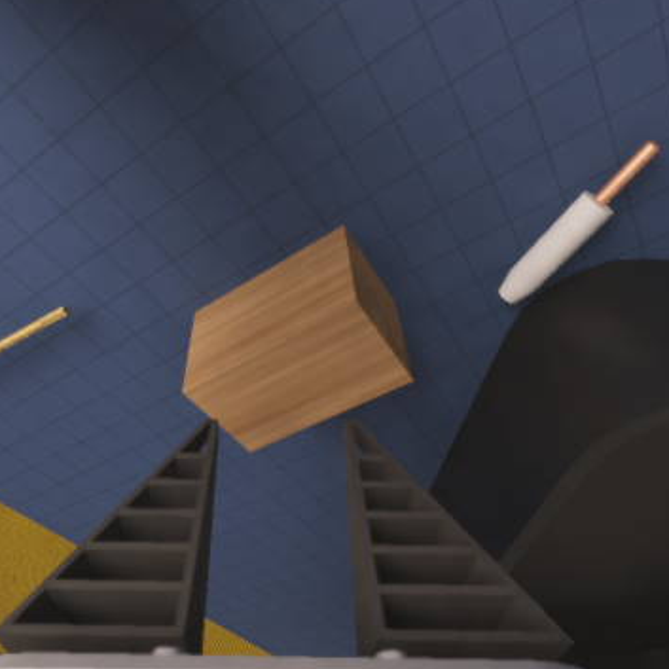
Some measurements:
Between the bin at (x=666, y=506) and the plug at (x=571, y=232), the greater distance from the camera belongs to the bin.
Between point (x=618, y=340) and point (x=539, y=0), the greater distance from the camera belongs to point (x=618, y=340).
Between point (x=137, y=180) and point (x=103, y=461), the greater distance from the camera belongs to point (x=103, y=461).
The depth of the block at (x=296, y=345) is 6.0 in.
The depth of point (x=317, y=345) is 6.1 in.
